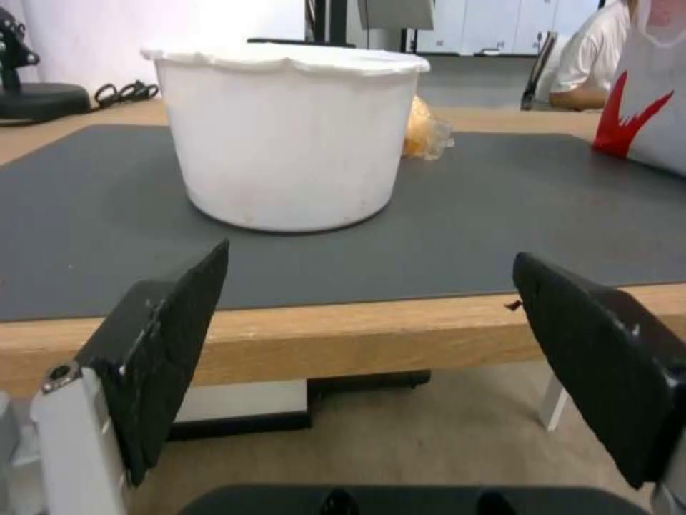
Q: which is nearer, the point at [487, 31] or the point at [341, 212]
A: point at [341, 212]
Q: which is nearer, the point at [477, 135] or the point at [291, 202]
A: point at [291, 202]
Q: which is nearer, the point at [367, 240] or the point at [277, 347]
A: point at [277, 347]
